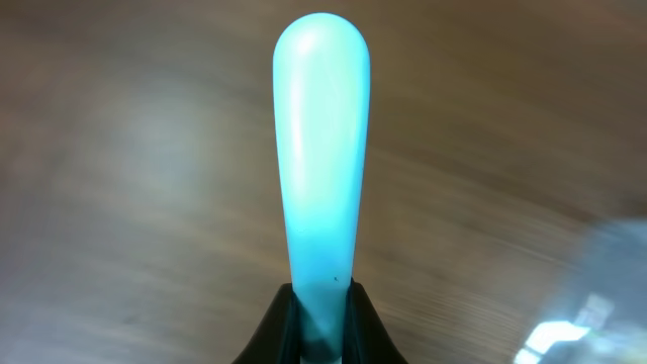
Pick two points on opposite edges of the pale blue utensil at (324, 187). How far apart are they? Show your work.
Real size ≈ 1.9 cm
Endpoints: (281, 187), (360, 187)
Apparent size = 360 - 281 = 79 px
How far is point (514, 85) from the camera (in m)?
0.322
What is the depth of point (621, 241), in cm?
32.1
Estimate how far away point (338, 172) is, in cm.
7.4
